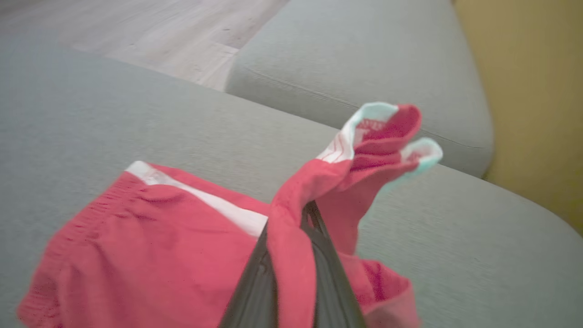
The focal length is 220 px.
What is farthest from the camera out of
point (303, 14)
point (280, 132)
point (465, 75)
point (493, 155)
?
point (303, 14)

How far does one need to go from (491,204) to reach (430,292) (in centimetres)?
16.5

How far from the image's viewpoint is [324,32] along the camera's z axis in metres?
0.478

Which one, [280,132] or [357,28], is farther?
[357,28]

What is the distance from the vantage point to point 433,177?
27.9cm

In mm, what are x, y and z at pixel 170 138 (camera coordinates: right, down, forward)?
(-133, -48, 244)

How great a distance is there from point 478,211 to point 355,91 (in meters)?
0.267

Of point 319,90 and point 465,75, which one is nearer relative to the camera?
point 319,90

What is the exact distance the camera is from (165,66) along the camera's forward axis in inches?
36.63

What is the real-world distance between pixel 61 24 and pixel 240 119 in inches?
58.69

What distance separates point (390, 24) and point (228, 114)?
49.9 cm

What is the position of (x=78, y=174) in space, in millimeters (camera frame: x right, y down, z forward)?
(-200, -8, 203)

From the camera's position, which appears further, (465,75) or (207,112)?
(465,75)

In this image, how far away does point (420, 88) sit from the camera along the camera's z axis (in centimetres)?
41.6

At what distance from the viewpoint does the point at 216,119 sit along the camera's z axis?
27.6 centimetres

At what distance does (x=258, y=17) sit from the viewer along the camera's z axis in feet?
4.218

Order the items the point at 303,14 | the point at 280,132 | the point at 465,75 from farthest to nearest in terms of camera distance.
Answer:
the point at 303,14
the point at 465,75
the point at 280,132

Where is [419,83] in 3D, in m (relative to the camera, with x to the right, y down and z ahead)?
(0.243, -0.189, 0.423)

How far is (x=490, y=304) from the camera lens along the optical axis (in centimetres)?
19.1

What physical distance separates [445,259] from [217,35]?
4.339 feet

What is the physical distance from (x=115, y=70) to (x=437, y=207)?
1.515ft

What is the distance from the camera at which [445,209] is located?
0.247 meters

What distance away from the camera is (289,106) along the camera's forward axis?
0.425 m
